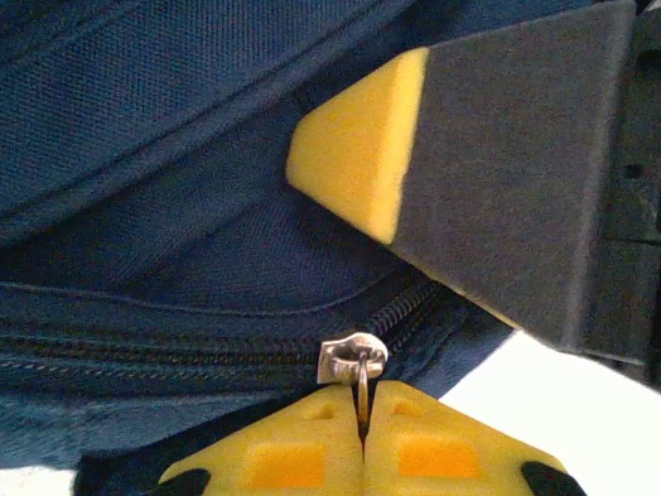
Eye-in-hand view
Tell me which of the spot at (43,225) and the spot at (328,227) sits nearer to the lens.

The nearer one is the spot at (43,225).

How far are the spot at (43,225) and the spot at (264,164) from each other?

Roughly 0.050 m.

Camera-to-spot at (427,81) range?

Depth: 0.091 m.

Let me know whether the spot at (467,25) is farther from the camera than 0.2 m.

No

Tell me the distance from the viewpoint to the spot at (433,258).

0.087 m, roughly.

Tell me how far into the scene the spot at (264,164) sits, measured from the camera.

Depth: 0.125 m.

